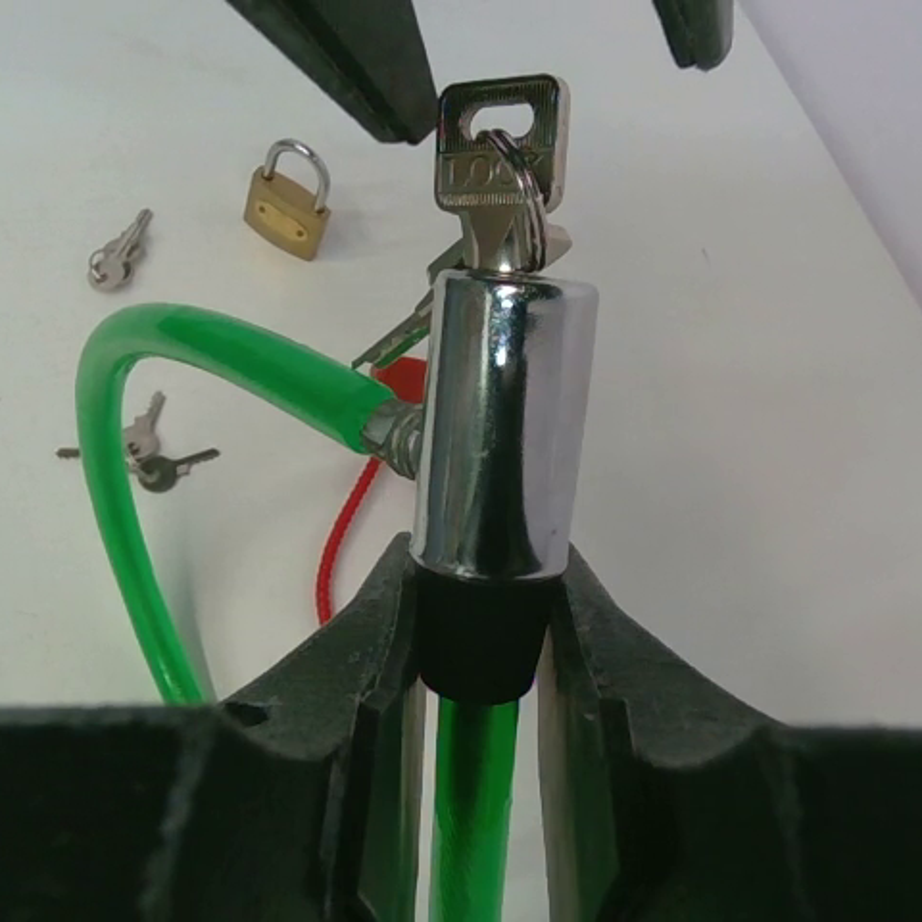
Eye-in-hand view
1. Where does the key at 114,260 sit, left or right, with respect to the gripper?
left
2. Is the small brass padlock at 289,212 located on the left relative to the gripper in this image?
Yes
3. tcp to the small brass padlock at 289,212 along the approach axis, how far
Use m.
0.240
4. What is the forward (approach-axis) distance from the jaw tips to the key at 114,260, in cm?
20.5
